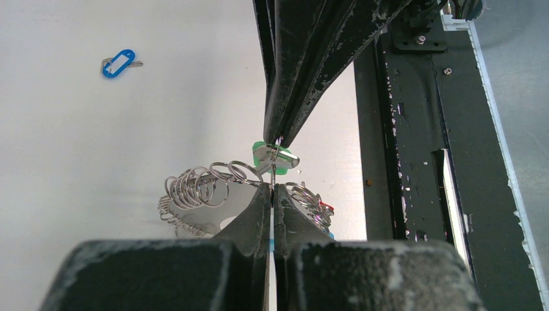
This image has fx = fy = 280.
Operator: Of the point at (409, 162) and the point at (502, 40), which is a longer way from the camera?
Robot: point at (502, 40)
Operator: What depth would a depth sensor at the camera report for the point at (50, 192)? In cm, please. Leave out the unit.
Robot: 30
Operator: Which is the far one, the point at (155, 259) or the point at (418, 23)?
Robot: point at (418, 23)
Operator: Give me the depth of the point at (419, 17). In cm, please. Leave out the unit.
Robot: 37
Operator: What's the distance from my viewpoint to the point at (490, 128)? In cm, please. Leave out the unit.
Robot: 33
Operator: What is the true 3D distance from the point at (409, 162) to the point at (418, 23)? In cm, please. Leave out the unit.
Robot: 20
